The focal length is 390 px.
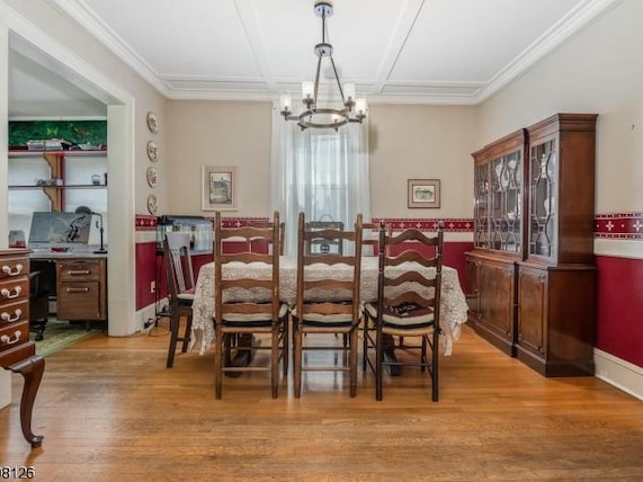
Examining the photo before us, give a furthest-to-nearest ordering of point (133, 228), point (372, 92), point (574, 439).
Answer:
point (372, 92), point (133, 228), point (574, 439)

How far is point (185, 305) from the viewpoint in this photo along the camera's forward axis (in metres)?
3.00

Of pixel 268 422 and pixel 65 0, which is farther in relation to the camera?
pixel 65 0

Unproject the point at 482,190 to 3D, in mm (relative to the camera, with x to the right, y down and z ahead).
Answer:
(1698, -528, 4102)

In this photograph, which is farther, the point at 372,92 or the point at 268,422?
the point at 372,92

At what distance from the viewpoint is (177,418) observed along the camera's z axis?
221 cm

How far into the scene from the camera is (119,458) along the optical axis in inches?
72.3

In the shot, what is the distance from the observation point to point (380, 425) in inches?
83.0

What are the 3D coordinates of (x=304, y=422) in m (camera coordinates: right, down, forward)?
(-0.09, 0.98, 2.14)

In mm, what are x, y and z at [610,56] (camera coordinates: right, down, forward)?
(1997, -1270, 2657)

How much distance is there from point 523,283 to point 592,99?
4.76 ft

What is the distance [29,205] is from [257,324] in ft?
13.2

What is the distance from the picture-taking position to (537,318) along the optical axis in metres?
2.86

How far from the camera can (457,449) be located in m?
1.87

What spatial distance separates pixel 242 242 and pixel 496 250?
282 cm

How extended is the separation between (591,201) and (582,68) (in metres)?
1.05

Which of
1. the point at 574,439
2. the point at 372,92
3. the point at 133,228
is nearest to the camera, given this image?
the point at 574,439

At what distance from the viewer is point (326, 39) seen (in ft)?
11.0

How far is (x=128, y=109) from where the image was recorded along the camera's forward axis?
3.86m

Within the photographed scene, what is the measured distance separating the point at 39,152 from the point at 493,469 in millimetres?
5379

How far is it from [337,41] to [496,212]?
2.15 metres

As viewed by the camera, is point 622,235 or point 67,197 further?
point 67,197

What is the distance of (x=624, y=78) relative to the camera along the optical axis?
8.32 ft
